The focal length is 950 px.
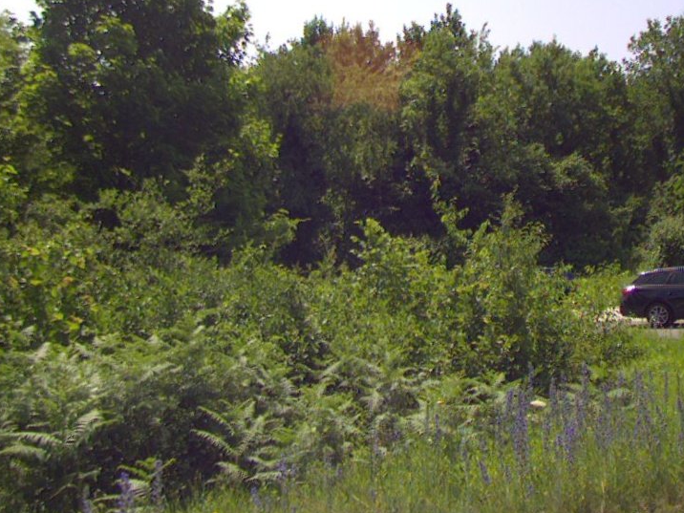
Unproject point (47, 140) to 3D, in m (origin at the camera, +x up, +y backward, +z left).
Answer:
(2.03, -17.26, 5.37)

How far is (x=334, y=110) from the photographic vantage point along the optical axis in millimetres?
40892

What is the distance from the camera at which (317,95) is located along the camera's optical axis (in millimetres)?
41180

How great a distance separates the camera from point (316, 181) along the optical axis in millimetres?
42732

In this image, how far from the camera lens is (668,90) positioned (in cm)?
5534

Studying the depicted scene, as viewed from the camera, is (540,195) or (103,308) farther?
(540,195)

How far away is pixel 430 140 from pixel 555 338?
1356 inches

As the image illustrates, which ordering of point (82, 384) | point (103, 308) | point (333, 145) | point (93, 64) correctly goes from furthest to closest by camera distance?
point (333, 145) → point (93, 64) → point (103, 308) → point (82, 384)

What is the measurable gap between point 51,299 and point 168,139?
9273mm

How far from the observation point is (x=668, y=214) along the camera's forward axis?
47.4 metres

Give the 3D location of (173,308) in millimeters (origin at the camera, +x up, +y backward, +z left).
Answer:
(-509, -9677, 1714)

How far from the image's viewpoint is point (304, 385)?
863 centimetres

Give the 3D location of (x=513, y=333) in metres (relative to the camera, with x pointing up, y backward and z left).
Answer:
(-0.84, -10.77, -1.94)

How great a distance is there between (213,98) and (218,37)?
136 cm

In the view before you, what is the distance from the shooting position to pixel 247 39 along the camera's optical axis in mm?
18583

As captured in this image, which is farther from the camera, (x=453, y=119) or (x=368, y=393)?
(x=453, y=119)

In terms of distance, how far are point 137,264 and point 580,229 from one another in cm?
4017

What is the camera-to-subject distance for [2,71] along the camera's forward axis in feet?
51.0

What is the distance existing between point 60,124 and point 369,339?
7401 mm

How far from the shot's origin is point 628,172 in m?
58.5

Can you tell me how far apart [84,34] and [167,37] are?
1.56m

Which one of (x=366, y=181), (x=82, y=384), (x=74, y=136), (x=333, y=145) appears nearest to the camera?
(x=82, y=384)

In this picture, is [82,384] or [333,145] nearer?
[82,384]
